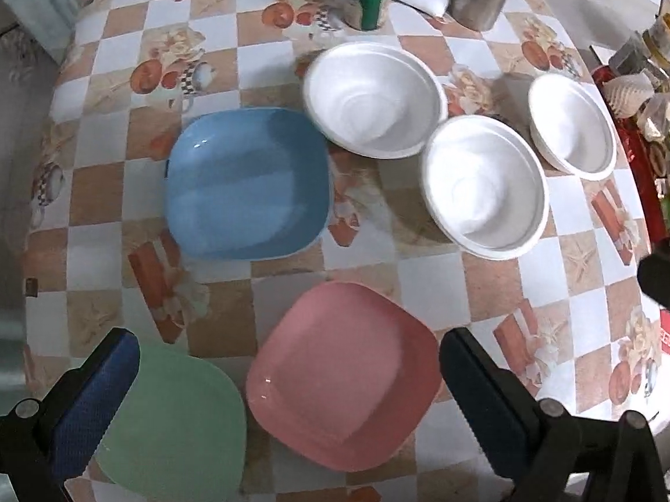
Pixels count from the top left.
Seen from the camera, which is farther off, the pink plate @ [343, 380] or the blue plate @ [246, 193]?
A: the blue plate B: the pink plate
-> A
Judging by the image, how wide do you think the blue plate @ [246, 193] is?
A: 0.142 metres B: 0.098 metres
-> A
Along the viewing direction, how far away is the green plate @ [172, 445]?
A: 0.255 metres B: 0.133 metres C: 0.489 metres D: 0.070 metres
-> A
How far would I have to move to get from the pink plate @ [343, 380] to the blue plate @ [246, 193] in a straight line?
A: 0.362 metres B: 0.090 metres C: 0.724 metres D: 0.181 metres
-> D
